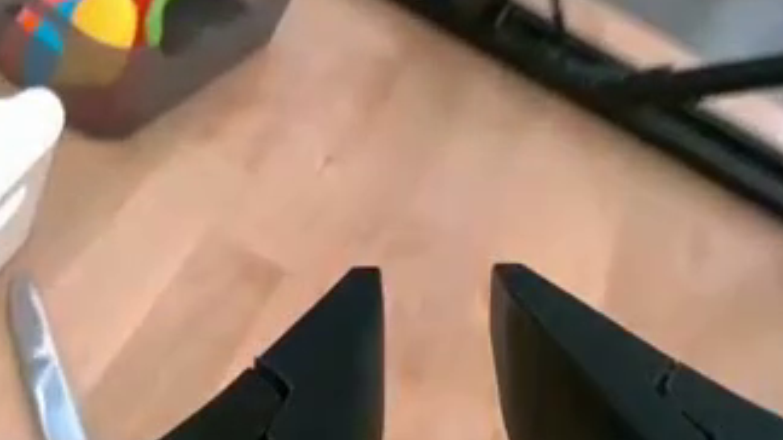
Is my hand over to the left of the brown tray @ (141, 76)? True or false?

false

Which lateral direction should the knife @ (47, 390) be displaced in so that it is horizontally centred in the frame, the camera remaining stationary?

right

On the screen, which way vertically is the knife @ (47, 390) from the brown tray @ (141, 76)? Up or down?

down

